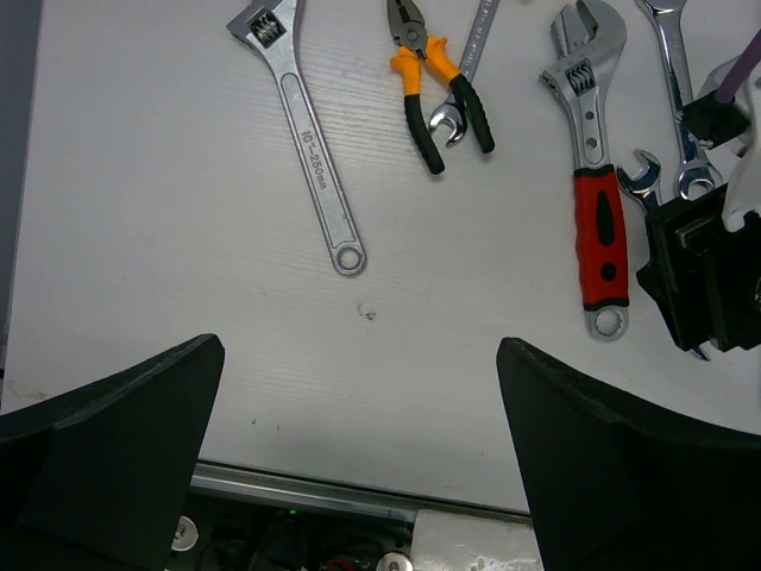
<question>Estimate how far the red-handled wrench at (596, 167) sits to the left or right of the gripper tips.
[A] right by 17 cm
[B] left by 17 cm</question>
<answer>[A]</answer>
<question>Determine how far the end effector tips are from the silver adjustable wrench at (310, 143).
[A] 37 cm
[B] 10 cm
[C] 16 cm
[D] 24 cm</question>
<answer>[D]</answer>
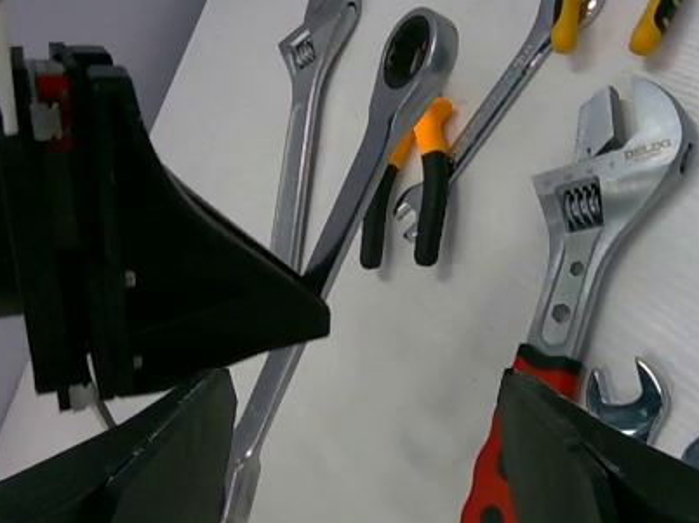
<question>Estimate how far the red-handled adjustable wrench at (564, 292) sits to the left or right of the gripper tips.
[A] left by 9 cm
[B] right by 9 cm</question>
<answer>[B]</answer>
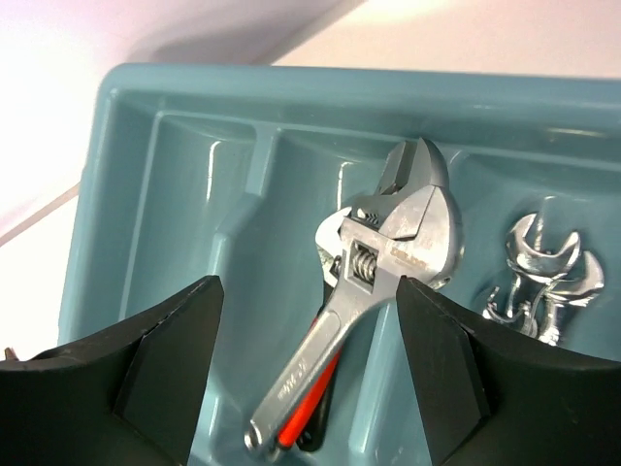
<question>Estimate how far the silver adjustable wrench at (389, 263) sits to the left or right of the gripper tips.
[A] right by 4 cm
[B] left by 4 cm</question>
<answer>[A]</answer>
